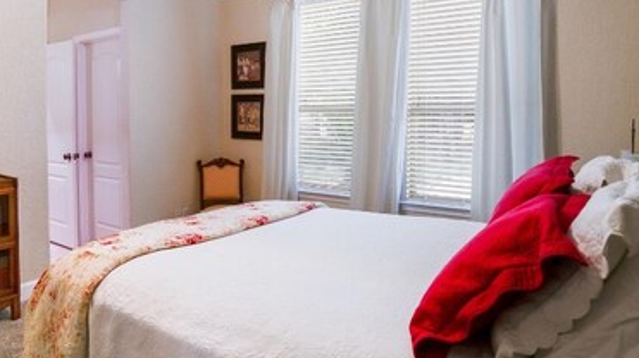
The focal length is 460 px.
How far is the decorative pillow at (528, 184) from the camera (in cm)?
174.6
